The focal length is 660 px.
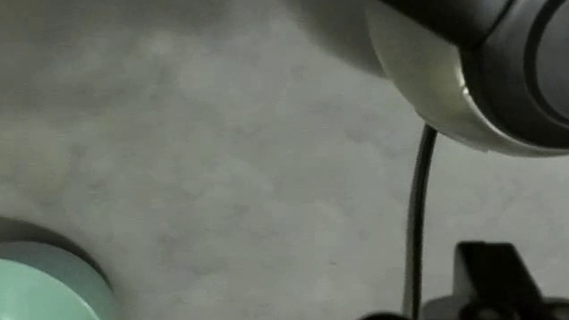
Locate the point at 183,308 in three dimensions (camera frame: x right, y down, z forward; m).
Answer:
(-0.083, 0.125, 0.555)

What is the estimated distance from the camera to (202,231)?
0.524 meters

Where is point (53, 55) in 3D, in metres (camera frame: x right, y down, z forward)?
(-0.157, -0.071, 0.489)

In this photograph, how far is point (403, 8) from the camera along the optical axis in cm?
22.8

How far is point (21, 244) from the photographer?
0.513 metres

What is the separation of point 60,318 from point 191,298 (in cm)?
10.5

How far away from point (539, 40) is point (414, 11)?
0.043 m

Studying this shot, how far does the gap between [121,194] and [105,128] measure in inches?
2.09

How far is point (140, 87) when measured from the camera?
19.17 inches

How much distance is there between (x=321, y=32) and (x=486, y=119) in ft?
0.747

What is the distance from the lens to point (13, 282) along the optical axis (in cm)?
54.2

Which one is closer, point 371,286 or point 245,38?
point 245,38

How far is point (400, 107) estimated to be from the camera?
1.509 ft

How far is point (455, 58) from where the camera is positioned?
0.783 ft

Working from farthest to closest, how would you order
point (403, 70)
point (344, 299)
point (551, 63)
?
point (344, 299)
point (403, 70)
point (551, 63)

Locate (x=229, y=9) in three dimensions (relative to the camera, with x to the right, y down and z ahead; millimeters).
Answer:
(-35, -99, 456)

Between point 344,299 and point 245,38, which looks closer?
point 245,38

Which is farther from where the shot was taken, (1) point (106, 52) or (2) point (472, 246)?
(1) point (106, 52)

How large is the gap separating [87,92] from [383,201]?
226mm

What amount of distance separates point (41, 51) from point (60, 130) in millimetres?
57

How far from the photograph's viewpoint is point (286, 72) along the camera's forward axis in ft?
1.526

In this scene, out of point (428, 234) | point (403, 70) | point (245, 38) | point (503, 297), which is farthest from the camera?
point (428, 234)

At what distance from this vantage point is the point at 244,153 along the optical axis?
0.493 metres
